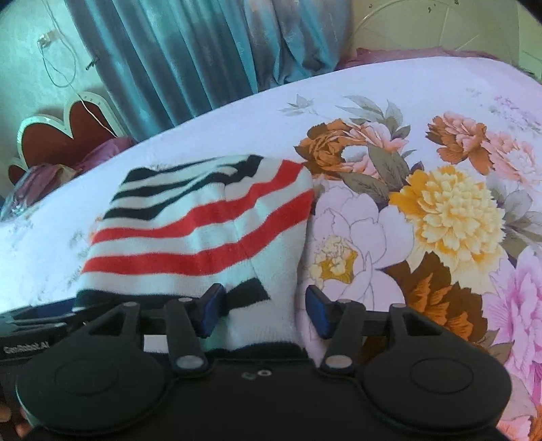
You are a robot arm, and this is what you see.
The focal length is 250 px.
Query: Which sits further from the lens, the surface at (120, 239) or the surface at (342, 35)?
Result: surface at (342, 35)
Query: Which sits further from the lens, the surface at (404, 108) or the surface at (286, 100)?
Result: surface at (286, 100)
Query: Which sits further from the lens, the surface at (62, 193) or the surface at (395, 192)?
Result: surface at (62, 193)
Query: Depth of the surface at (180, 101) from the viewer, in m? Roughly is fine. Number only.
Result: 1.31
Query: How far from the surface at (342, 35) is the surface at (404, 108), in m? Roughly is fine. Number only.
Result: 1.20
